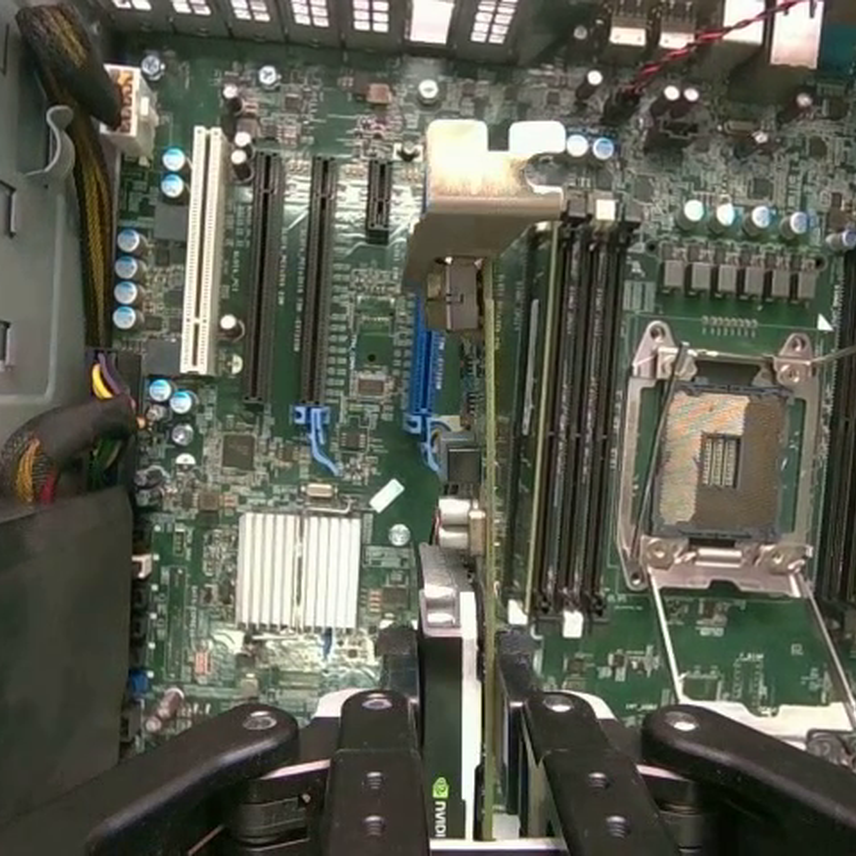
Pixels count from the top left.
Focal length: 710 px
Work out how far the empty processor socket is from the camera's viewpoint. 27.0 centimeters
What's the empty processor socket's width? 4.8 centimeters
Could you tell me the width of the finned heatsink? 4.4 centimeters
What depth would a depth sensor at the camera report for the finned heatsink? 25.9 centimeters
